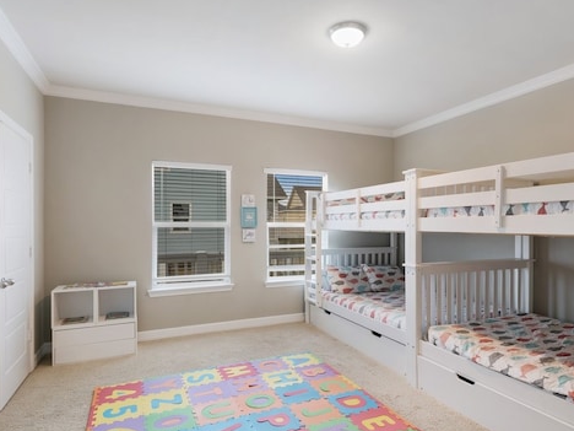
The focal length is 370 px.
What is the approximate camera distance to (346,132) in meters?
5.04

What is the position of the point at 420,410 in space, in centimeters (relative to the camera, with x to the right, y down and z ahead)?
(91, 133, 248)

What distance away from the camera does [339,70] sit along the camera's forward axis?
327cm

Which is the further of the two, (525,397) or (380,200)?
(380,200)

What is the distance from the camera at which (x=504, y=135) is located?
3667mm

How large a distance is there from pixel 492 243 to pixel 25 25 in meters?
4.36

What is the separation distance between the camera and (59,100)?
149 inches

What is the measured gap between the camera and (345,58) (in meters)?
3.02

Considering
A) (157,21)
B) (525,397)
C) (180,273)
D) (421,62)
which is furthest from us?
(180,273)

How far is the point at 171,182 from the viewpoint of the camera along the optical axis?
4.28 m

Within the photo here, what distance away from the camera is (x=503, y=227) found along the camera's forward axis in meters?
2.28

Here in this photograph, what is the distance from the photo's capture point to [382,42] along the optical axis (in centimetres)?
274

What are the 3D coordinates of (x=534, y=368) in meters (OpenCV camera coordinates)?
(1.40, 0.87, 2.04)

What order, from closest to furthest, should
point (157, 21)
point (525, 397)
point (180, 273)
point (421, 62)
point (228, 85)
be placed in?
point (525, 397), point (157, 21), point (421, 62), point (228, 85), point (180, 273)

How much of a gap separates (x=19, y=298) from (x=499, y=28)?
4.10 meters

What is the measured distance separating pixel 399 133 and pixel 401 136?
6cm

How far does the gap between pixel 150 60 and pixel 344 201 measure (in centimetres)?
238

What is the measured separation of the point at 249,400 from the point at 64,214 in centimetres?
264

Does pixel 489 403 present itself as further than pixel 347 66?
No

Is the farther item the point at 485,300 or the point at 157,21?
the point at 485,300

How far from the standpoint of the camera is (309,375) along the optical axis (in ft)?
10.1

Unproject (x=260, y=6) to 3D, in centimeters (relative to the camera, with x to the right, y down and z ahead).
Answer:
(-16, -129, 234)

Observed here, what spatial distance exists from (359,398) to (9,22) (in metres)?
3.54
